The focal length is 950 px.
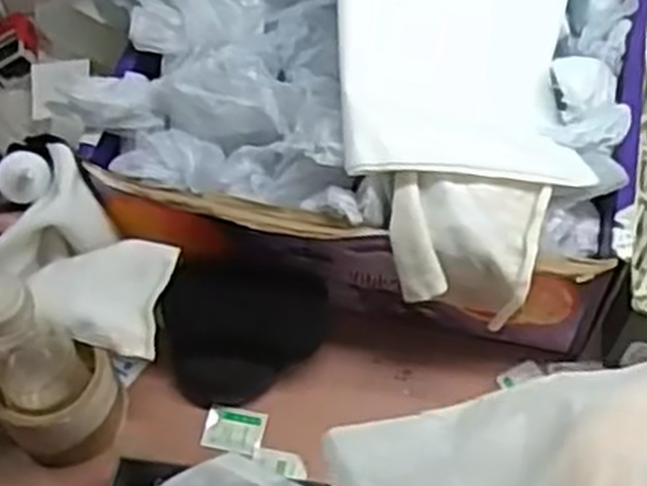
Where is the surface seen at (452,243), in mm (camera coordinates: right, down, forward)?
(89, 0, 646)

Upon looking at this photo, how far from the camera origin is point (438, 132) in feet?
2.174

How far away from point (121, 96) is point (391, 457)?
38.2cm

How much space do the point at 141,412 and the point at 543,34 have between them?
435 mm

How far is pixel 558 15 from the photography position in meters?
0.755

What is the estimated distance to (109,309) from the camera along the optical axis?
68.4cm

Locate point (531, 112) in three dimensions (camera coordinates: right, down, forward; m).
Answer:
(0.161, -0.101, 0.725)

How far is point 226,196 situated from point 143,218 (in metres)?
0.096

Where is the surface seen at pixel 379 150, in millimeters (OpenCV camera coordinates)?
(38, -62, 635)

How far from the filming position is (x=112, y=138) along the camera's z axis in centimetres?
72.1

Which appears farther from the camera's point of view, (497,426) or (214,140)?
(214,140)

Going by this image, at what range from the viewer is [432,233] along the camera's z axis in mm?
644

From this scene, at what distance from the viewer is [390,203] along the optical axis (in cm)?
66.1

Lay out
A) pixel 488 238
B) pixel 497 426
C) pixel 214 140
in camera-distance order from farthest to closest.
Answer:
1. pixel 214 140
2. pixel 488 238
3. pixel 497 426

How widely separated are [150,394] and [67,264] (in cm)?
12.4

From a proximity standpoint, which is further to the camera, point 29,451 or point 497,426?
point 29,451

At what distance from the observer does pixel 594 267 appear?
2.108ft

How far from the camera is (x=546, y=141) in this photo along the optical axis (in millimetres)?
691

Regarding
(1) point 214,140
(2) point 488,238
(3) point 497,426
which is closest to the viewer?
(3) point 497,426

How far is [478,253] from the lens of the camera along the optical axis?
0.642 metres

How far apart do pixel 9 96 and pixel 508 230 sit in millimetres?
468

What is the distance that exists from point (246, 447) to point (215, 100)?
26.3cm
